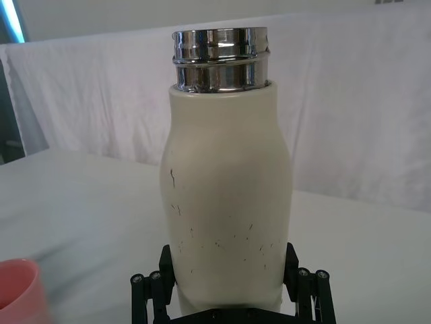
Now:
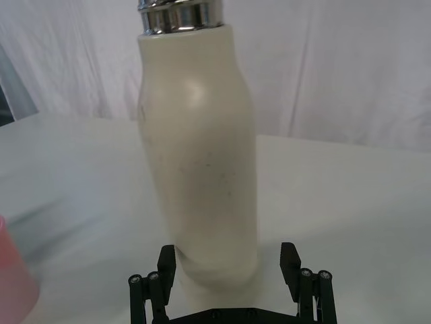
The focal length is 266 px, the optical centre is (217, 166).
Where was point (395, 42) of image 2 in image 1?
[381, 112]
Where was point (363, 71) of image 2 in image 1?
[354, 134]
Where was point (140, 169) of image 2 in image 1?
[148, 214]
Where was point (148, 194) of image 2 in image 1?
[157, 239]
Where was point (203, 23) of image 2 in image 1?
moved
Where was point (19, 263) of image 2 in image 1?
[45, 308]
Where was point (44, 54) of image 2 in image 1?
[62, 96]
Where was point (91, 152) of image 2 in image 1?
[101, 193]
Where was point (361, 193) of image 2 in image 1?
[353, 248]
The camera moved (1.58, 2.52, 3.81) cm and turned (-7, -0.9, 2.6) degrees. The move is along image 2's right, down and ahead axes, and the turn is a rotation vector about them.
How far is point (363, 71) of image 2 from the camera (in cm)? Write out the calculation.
Same point in image 1: (354, 134)
Lens distortion: small
Without the rotation = (354, 134) rotated by (7, 0.9, -2.6) degrees = (360, 93)
Disparity in y = 93 − 71 = 22 px
Pixels from centre = 93 − 166 = -73 px
Depth = (focal length × move down − pixels from centre × move ahead) ÷ disparity = (266 × 2.52 − (-73) × 3.81) ÷ 22 = (670.32 − (-278.13)) ÷ 22 = 948.45 ÷ 22 = 43.1 cm
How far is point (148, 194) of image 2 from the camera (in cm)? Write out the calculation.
Same point in image 1: (157, 239)
Lens distortion: small
Without the rotation = (157, 239) rotated by (7, 0.9, -2.6) degrees = (165, 207)
Disparity in x = 165 − 148 = 17 px
Pixels from centre = 165 − 217 = -52 px
Depth = (focal length × move right − pixels from centre × move ahead) ÷ disparity = (266 × 1.58 − (-52) × 3.81) ÷ 17 = (420.28 − (-198.12)) ÷ 17 = 618.4 ÷ 17 = 36.4 cm
